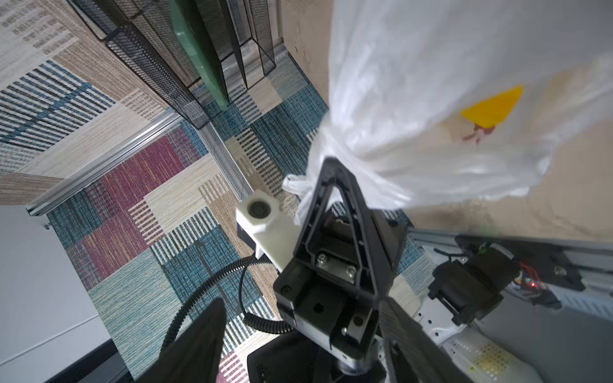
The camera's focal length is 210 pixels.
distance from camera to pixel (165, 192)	71 centimeters
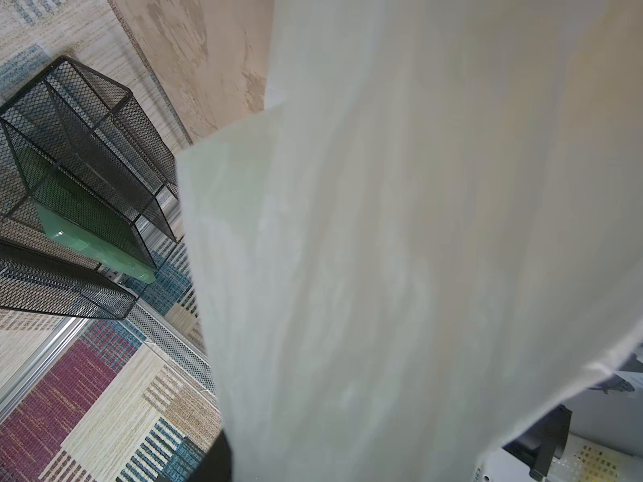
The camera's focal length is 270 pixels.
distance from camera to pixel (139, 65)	46 centimeters
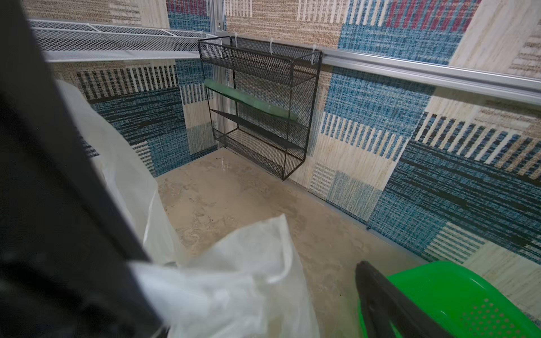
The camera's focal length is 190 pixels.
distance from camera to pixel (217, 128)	83 centimeters
